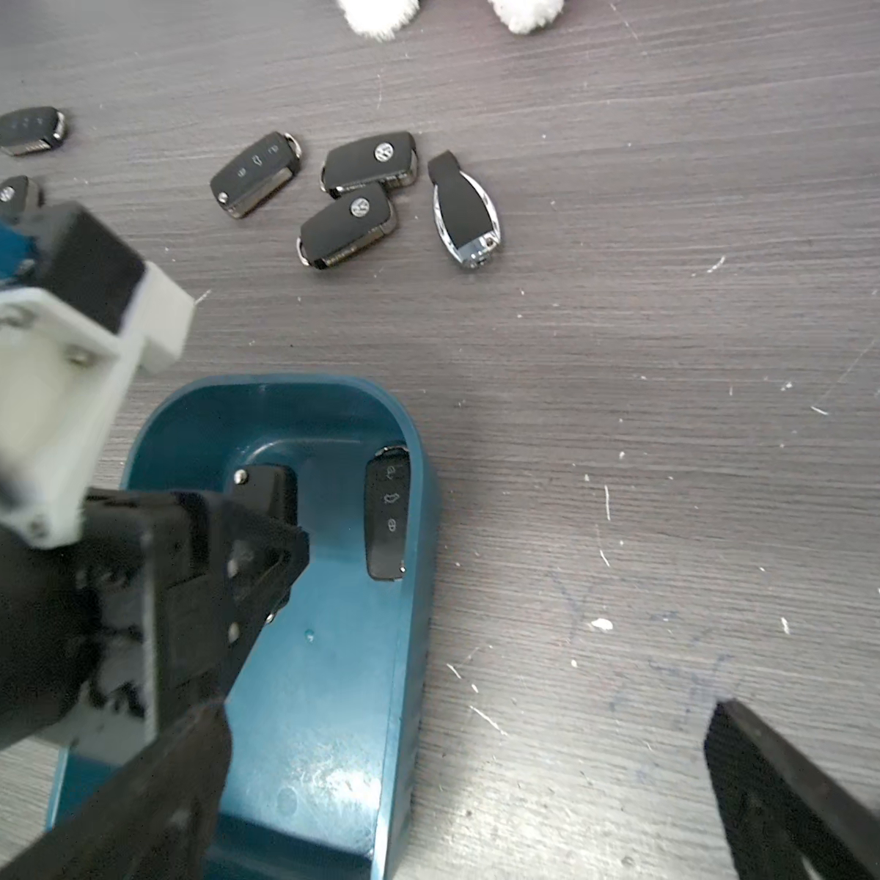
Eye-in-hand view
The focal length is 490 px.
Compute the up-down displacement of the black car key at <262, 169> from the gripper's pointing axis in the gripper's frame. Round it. up by 9 cm
